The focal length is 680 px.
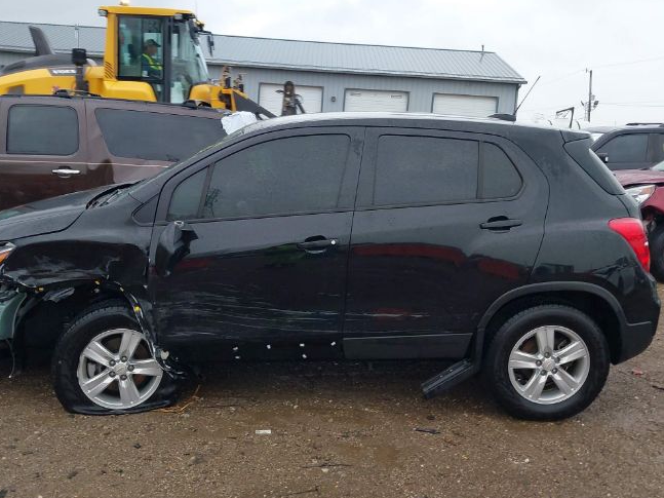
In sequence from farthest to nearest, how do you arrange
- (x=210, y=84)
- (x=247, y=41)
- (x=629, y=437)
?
(x=247, y=41) > (x=210, y=84) > (x=629, y=437)

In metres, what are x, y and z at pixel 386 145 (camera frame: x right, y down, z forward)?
(0.32, -0.62, 4.01)

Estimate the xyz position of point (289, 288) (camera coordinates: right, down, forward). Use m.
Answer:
(-0.24, 0.22, 3.84)

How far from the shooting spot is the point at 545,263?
12.8 feet

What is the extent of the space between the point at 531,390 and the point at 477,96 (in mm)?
27282

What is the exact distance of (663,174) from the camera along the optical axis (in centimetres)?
813

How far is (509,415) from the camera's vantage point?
415 cm

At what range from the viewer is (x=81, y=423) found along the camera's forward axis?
12.7 ft

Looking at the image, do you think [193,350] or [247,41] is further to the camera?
[247,41]

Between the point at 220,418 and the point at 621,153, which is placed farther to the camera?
the point at 621,153

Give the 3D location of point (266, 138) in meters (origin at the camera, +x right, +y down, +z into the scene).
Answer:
(-0.39, -0.66, 3.98)

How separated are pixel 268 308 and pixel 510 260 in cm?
141

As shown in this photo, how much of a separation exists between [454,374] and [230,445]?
4.40 ft

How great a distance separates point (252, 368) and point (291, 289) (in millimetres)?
1211

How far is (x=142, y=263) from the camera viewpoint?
150 inches

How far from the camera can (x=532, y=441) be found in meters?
3.89

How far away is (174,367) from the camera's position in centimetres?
399

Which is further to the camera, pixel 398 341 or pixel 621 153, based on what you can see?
pixel 621 153

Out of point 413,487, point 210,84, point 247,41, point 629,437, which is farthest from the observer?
point 247,41

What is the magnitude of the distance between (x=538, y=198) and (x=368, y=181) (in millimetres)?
990

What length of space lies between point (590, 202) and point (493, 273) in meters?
0.73

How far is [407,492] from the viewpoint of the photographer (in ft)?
10.9

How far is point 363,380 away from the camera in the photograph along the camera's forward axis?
15.4 ft
